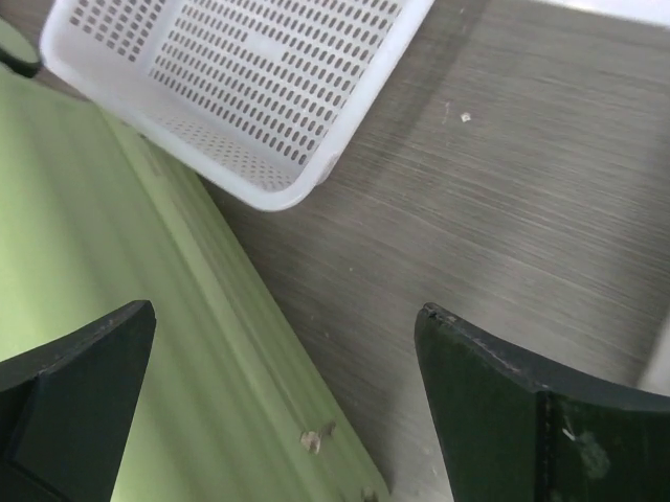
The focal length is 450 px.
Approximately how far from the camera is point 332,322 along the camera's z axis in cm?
41.7

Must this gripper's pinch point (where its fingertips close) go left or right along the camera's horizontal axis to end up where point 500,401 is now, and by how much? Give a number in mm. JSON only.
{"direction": "right", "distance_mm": 51}

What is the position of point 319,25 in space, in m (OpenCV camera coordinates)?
(-0.016, -0.221, 0.444)

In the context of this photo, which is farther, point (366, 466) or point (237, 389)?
point (366, 466)

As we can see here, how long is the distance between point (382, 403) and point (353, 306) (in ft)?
0.28

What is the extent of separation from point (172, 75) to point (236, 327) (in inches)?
13.39

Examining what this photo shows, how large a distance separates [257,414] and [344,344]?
0.16 m

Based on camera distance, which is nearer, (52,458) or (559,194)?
(52,458)

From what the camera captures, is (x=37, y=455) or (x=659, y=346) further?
(x=659, y=346)

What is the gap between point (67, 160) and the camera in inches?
10.47

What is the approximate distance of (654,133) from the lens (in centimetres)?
35.7

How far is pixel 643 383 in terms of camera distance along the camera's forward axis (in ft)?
1.11

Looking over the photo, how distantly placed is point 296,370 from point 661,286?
0.27 meters

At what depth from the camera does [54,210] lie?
234 mm

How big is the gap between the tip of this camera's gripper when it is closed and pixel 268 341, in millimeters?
190

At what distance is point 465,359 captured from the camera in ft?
0.36

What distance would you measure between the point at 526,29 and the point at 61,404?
16.91 inches

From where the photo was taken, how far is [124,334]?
0.389ft

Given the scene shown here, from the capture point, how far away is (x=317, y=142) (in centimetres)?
43.3

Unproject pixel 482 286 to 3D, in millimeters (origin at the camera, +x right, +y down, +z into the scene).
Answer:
(118, 29, 381)

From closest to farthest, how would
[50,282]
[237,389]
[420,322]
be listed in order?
[420,322], [50,282], [237,389]

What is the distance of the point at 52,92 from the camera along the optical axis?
29.9cm

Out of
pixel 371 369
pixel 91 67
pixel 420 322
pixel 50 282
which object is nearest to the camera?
pixel 420 322

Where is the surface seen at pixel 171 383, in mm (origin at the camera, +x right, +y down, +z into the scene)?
(-83, 67, 222)

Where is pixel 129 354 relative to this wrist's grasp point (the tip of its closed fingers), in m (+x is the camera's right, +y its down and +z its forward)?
(-0.040, 0.009, -0.025)

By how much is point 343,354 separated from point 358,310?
0.04 metres

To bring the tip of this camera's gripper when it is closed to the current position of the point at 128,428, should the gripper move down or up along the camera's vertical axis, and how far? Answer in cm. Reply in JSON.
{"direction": "down", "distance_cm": 3.1}
